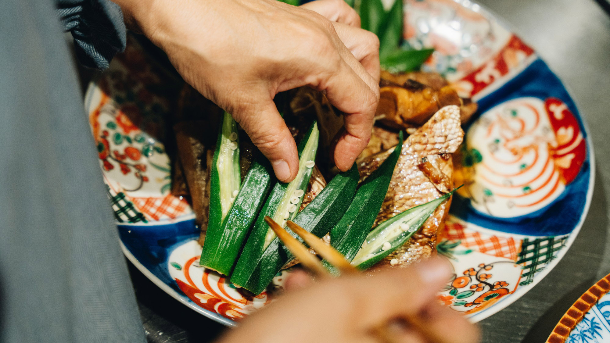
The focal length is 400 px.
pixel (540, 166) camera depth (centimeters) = 32
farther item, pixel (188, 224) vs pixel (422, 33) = pixel (422, 33)
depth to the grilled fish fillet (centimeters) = 28
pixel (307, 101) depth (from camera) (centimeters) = 29
